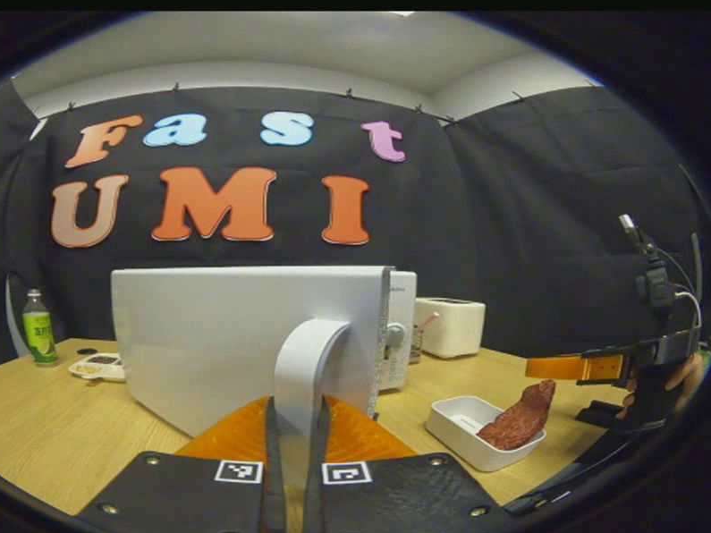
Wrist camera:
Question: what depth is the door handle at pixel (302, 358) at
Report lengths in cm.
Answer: Approximately 11.9 cm.

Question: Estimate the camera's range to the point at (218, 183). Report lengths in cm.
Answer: I'd say 81.1 cm.

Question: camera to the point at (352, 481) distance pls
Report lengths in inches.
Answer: 2.4 in.

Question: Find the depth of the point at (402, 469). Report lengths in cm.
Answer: 6.7 cm, roughly.

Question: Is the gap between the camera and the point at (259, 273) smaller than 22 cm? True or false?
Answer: true

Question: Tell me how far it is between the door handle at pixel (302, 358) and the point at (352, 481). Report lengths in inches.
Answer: Straight line: 2.7 in.

